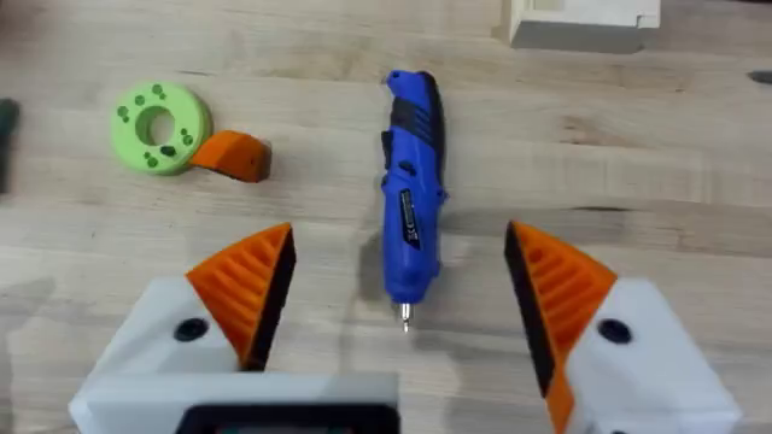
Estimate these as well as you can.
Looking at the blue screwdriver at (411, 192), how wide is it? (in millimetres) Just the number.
54
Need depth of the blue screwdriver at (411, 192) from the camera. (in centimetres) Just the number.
37.1
